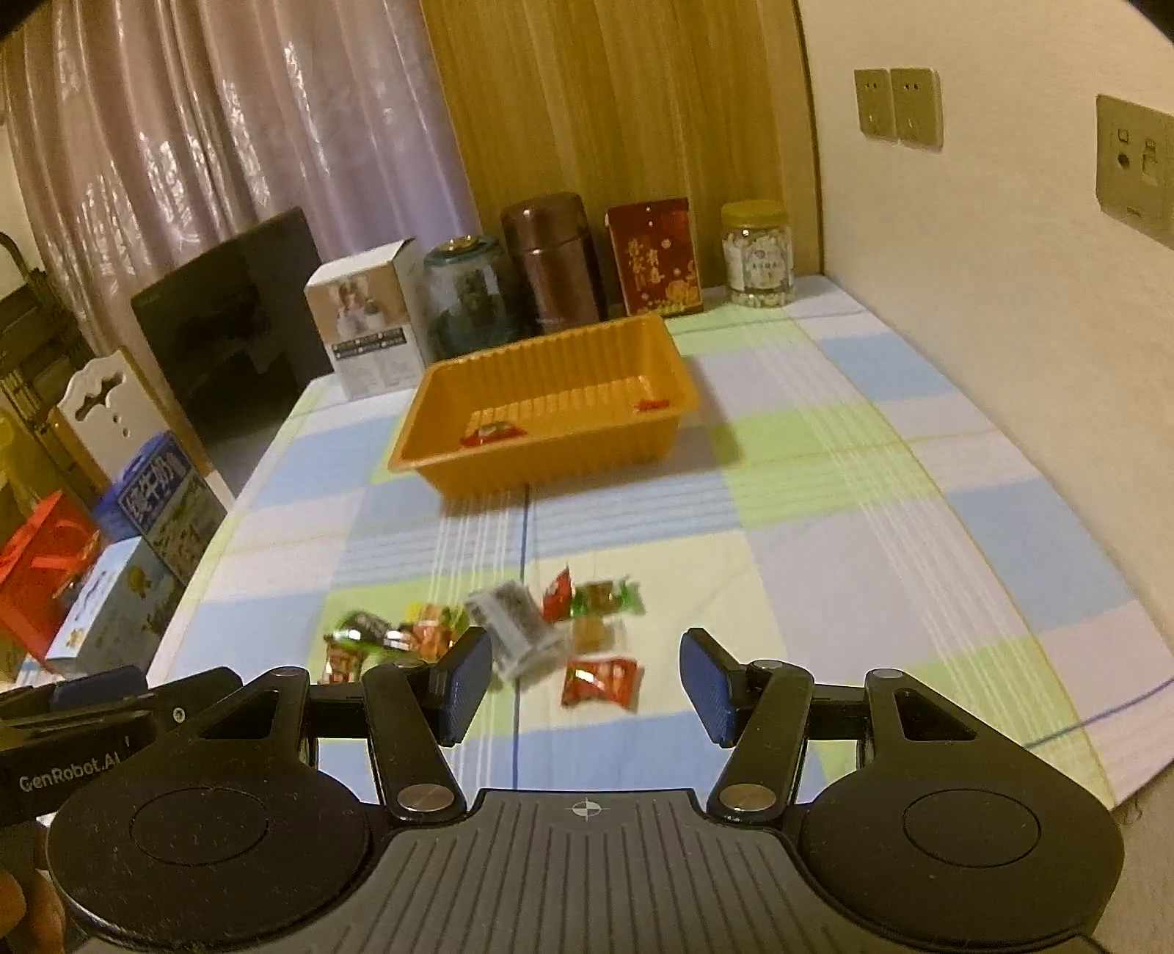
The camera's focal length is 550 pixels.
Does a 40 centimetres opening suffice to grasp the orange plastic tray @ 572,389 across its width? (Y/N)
Y.
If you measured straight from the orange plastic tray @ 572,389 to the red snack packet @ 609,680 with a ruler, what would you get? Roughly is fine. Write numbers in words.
Thirty-seven centimetres.
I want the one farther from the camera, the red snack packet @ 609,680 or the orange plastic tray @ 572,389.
The orange plastic tray.
